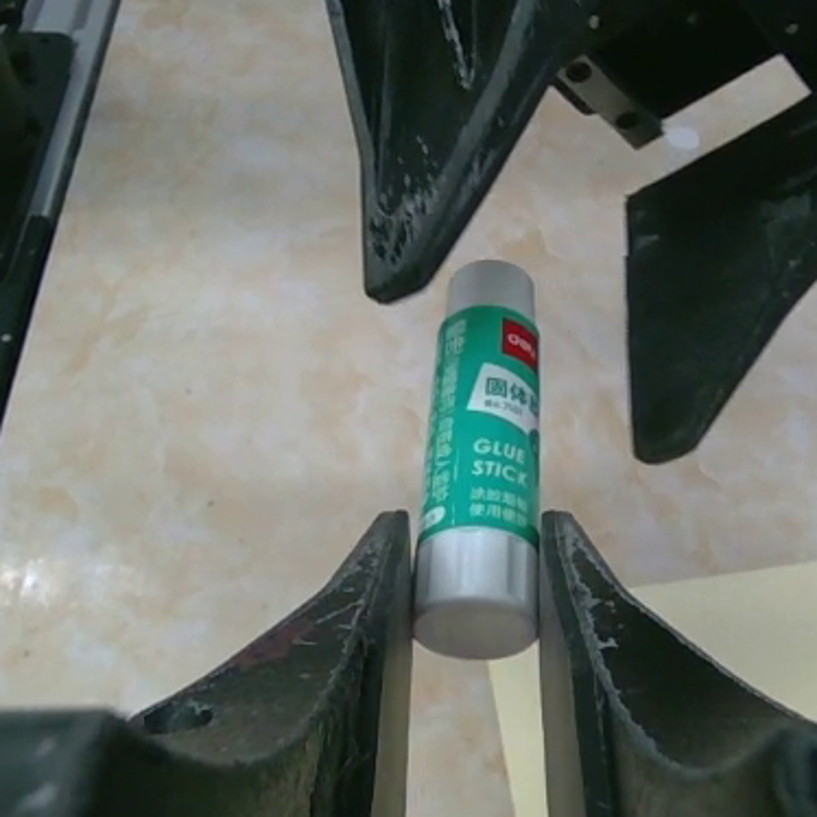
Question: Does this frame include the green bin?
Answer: no

Question: At which pixel can you see the green-and-white glue stick, and how far away, in mm? Write "null" for anything that's not in the picture.
Answer: (481, 422), 152 mm

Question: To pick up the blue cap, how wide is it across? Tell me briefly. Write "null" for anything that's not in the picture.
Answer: null

